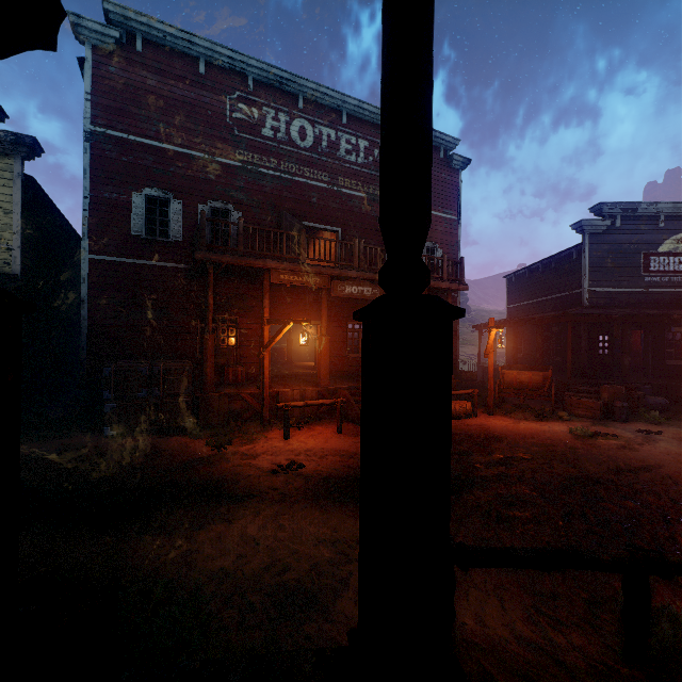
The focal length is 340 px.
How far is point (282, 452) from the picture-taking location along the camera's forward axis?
7633 mm

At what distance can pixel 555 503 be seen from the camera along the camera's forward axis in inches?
212

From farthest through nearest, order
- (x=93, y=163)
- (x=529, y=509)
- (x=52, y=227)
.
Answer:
(x=52, y=227)
(x=93, y=163)
(x=529, y=509)

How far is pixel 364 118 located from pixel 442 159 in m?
4.72

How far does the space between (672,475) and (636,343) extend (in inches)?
612

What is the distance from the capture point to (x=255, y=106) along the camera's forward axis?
1296 cm

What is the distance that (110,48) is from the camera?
10.8 m

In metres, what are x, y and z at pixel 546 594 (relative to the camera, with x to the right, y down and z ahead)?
(2.05, 2.53, 3.40)

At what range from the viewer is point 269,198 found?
520 inches

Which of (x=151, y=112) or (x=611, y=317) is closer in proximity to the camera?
(x=151, y=112)

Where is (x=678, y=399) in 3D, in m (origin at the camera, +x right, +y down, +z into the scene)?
(13.53, 2.33, 13.68)

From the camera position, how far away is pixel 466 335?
49188 mm

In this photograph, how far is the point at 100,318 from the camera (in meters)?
10.8

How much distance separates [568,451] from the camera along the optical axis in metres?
8.02

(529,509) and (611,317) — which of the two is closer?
(529,509)

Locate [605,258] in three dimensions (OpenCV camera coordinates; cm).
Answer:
(1215, -379, 1565)

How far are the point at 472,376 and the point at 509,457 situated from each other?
11488mm

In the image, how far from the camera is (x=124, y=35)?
10977 mm

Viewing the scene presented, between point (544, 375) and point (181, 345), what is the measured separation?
497 inches

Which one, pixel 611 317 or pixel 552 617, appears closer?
pixel 552 617

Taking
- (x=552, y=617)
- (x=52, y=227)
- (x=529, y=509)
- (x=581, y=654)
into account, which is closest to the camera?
(x=581, y=654)

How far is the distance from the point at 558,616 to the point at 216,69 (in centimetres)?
1668

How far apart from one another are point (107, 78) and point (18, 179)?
426 centimetres
